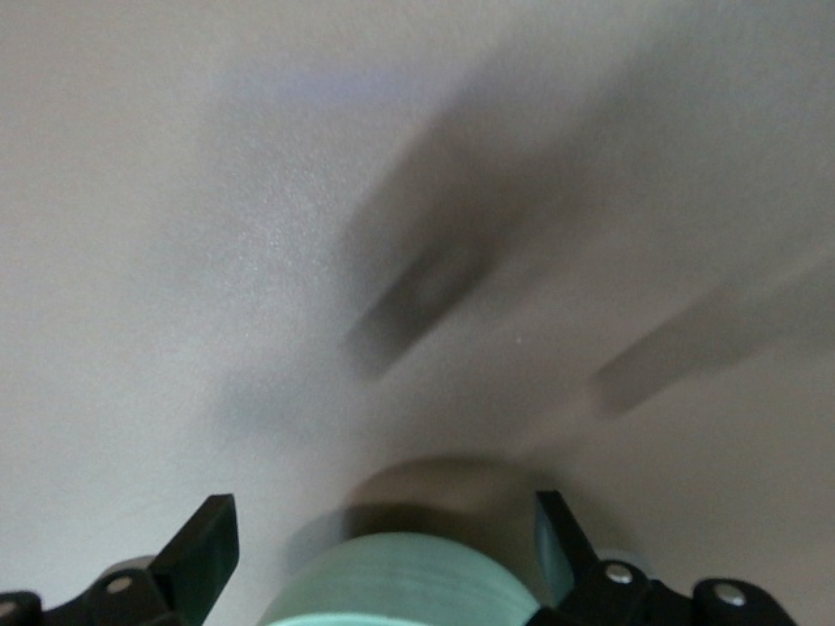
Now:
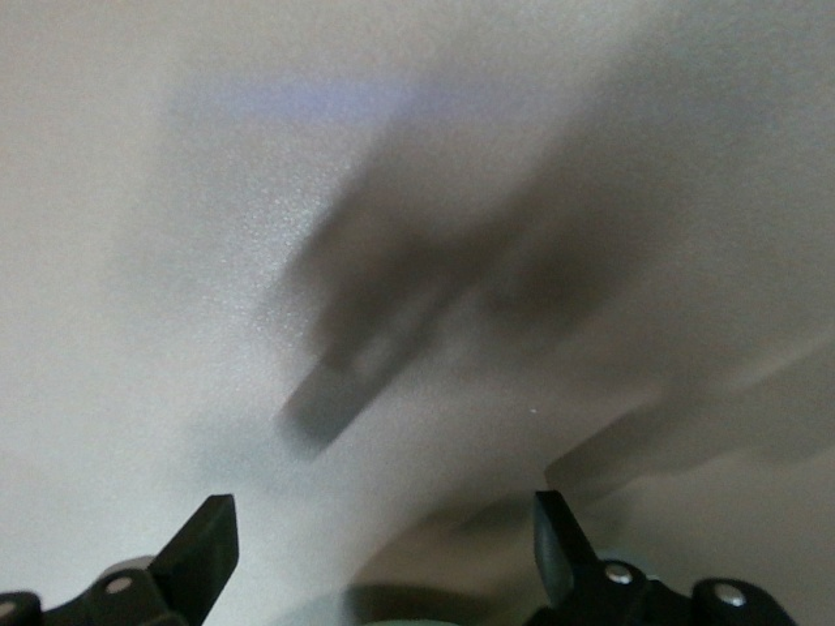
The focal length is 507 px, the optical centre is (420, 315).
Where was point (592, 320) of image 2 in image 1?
[570, 263]
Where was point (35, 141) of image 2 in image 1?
[108, 94]
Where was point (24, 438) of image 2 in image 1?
[60, 367]
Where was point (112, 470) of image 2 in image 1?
[141, 397]
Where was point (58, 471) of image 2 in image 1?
[88, 398]
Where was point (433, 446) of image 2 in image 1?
[433, 373]
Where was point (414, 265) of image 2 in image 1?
[427, 213]
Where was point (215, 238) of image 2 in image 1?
[260, 184]
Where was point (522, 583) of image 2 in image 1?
[500, 498]
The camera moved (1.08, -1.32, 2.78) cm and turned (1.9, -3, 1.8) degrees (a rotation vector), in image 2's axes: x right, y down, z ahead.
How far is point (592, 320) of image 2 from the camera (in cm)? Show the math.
Match in image 1: (570, 263)
Lens distortion: small
Corrected for the turn = (570, 263) rotated by (-1.9, 3, -1.8) degrees = (597, 274)
Parallax in y = 274 - 320 = -46 px
Pixels from centre = 274 - 315 = -41 px
Depth = (focal length * move down - pixels from centre * move ahead) / parallax = (507 * (-1.32) - (-41) * 2.78) / (-46) = (-669.24 - (-113.98)) / (-46) = -555.26 / (-46) = 12.1 cm
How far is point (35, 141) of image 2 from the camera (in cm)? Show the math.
Match in image 1: (108, 94)
Lens distortion: small
Corrected for the turn = (108, 94) rotated by (-1.9, 3, -1.8) degrees = (141, 129)
Parallax in x = 141 - 35 = 106 px
Pixels from centre = 141 - 420 = -279 px
Depth = (focal length * move right - pixels from centre * move ahead) / parallax = (507 * 1.08 - (-279) * 2.78) / 106 = (547.56 - (-775.62)) / 106 = 1323.18 / 106 = 12.5 cm
